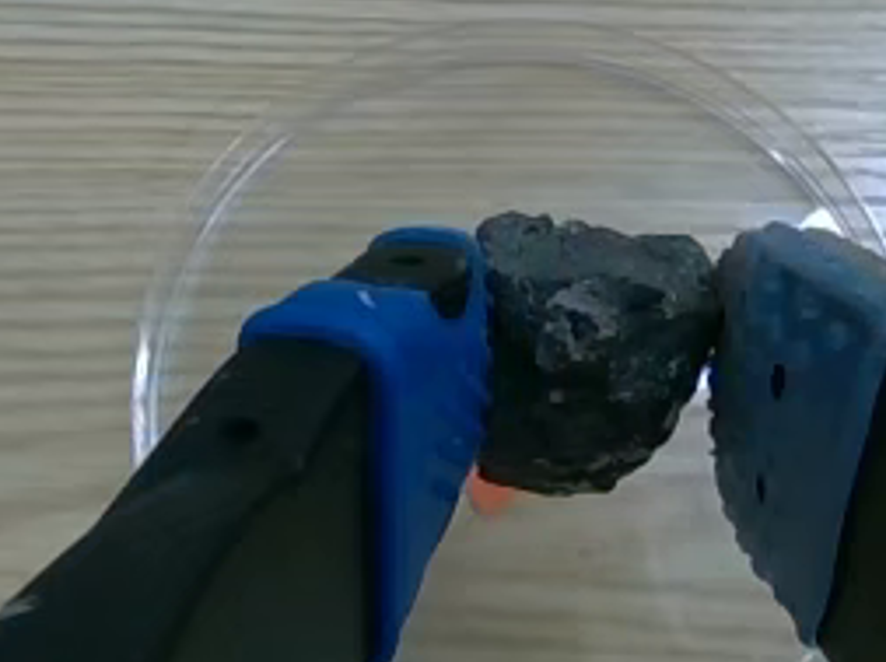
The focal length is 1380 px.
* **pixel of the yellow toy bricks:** not in this picture
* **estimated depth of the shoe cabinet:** shoe cabinet not visible
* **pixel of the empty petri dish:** 267,201
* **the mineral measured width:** 2.4 centimeters
